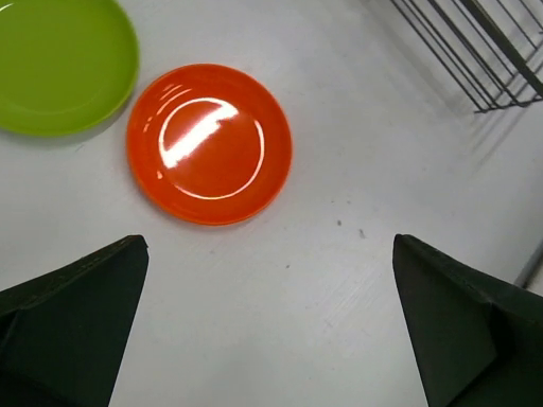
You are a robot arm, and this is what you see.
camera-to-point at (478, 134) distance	19.2 in
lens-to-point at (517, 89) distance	20.3 in
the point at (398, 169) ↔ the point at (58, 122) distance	13.1 in
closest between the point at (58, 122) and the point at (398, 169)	the point at (58, 122)
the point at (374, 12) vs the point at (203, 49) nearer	the point at (203, 49)
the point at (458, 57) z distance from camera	19.0 in
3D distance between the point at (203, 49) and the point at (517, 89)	15.6 in
